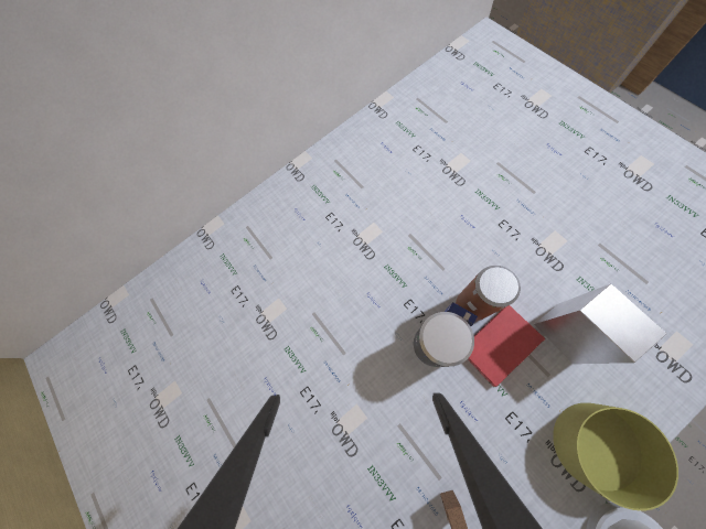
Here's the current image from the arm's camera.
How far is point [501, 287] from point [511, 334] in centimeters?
13.5
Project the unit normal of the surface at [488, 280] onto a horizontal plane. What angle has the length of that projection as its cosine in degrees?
90
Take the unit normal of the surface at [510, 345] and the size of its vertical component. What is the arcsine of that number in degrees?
90
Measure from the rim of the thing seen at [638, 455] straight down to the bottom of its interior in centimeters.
5.4
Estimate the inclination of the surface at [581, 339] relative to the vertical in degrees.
0
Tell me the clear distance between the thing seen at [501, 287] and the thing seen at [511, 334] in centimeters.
0.8
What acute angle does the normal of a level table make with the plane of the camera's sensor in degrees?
71
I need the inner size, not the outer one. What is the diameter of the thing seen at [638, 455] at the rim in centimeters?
10.5
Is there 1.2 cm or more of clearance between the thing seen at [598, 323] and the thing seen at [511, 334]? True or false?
false
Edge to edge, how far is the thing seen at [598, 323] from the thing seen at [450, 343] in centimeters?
12.4
